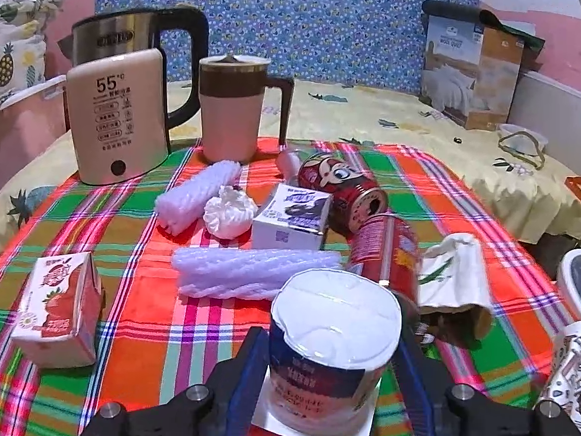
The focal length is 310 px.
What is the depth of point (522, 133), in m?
1.005
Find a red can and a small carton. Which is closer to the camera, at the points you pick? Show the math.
Red can: pixel (358, 197), depth ~ 26.0 cm
Small carton: pixel (291, 220), depth ~ 21.7 cm
Depths: 21.7 < 26.0
Closer to the camera: small carton
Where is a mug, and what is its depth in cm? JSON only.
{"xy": [233, 84], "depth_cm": 29.9}
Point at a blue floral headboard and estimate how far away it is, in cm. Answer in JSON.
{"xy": [330, 5], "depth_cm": 105.6}
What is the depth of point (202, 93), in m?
0.304
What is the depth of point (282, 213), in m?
0.224
